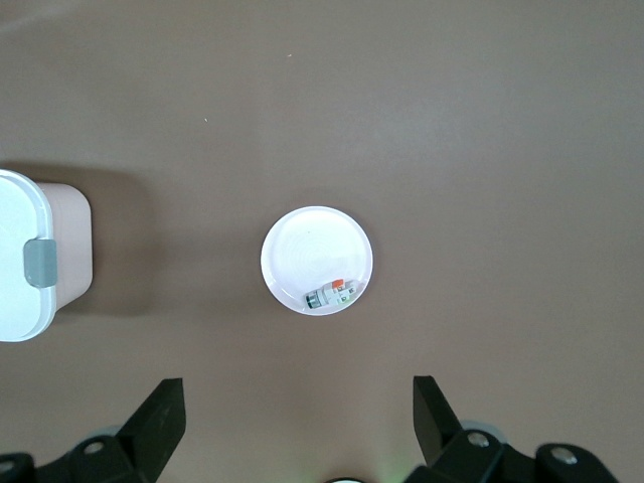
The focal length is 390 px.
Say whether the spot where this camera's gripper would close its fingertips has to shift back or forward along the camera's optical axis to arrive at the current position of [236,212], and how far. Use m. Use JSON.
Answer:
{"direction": "forward", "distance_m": 0.488}

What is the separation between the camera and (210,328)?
2.257 ft

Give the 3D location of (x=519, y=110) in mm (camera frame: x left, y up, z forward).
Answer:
(-308, 209, 608)

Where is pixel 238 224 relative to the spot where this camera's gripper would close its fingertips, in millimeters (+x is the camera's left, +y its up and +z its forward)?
(132, 90, 491)

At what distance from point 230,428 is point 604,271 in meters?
0.713

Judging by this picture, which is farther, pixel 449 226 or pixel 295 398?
pixel 295 398

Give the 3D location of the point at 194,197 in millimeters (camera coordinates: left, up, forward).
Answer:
(216, 76, 650)

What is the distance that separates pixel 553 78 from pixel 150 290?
0.746 metres

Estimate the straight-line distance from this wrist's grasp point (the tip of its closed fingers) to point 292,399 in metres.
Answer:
0.589

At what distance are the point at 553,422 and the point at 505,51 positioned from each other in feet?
2.105

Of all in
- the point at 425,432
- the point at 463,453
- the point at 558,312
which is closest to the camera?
the point at 463,453

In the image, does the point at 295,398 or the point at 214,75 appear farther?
the point at 295,398

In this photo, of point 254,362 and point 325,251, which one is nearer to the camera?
point 325,251

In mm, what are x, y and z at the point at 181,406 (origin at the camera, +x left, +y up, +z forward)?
(55, -63, 149)

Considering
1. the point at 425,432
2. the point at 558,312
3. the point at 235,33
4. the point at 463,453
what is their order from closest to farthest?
the point at 463,453, the point at 425,432, the point at 235,33, the point at 558,312

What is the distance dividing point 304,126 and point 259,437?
1.854ft

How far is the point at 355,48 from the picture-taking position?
60.0 centimetres

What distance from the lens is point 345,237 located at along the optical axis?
0.649 metres

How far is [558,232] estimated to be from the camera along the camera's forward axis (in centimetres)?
63.9

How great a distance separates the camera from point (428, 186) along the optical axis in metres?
0.633

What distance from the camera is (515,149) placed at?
618 millimetres

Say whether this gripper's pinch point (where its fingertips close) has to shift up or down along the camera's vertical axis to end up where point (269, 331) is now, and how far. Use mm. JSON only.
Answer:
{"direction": "down", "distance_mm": 96}

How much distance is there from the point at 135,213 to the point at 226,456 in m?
0.479

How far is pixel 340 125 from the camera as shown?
2.038 feet

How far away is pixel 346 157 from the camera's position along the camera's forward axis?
0.630m

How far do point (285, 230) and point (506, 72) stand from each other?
428 millimetres

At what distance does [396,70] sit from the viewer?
1.981ft
